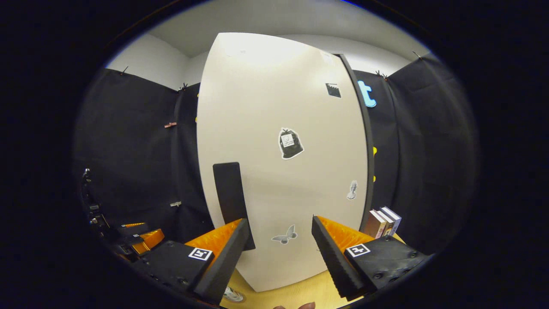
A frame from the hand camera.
Q1. I need to know which is nearer the camera, the surface at [237, 244] or the white door @ [283, 171].
A1. The surface at [237, 244]

Q2. I need to know which is nearer the camera, the surface at [336, 104] or the surface at [188, 183].
A2. The surface at [336, 104]

Q3. For this image, determine the depth of the surface at [351, 186].
A3. 10.5 in

Q4. Give me the depth of the surface at [347, 192].
A4. 10.5 in

Q5. Tell me the distance from the viewpoint to the surface at [220, 134].
A5. 9.3 in

Q6. Between the surface at [336, 104] and the white door @ [283, 171], how far is it?
A6. 8.1 in

